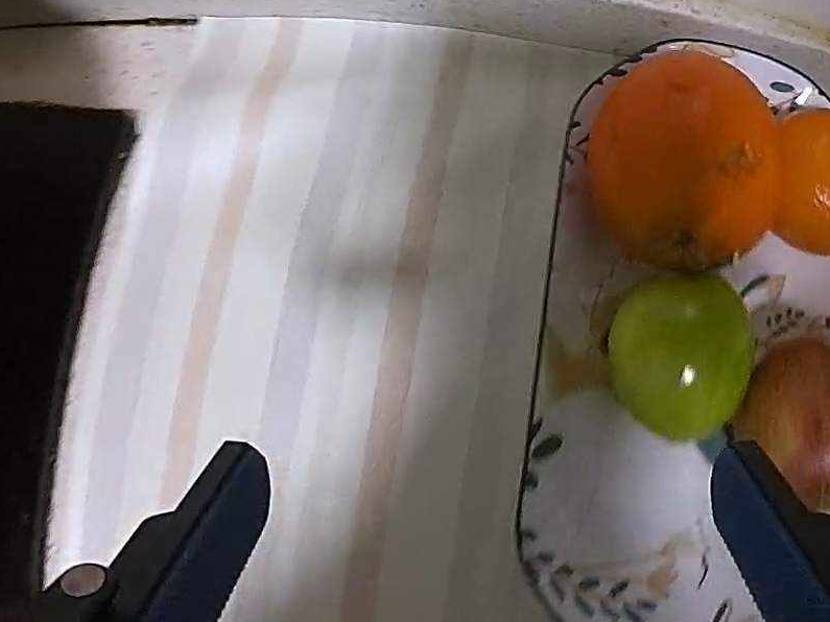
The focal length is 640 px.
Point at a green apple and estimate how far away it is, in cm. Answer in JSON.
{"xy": [682, 347], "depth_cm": 21.1}
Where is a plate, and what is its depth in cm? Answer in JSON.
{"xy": [624, 554], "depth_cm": 23.3}
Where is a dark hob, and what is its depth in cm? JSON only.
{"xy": [21, 182], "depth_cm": 26.0}
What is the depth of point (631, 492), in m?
0.241
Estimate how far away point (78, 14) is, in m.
0.283
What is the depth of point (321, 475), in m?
0.241
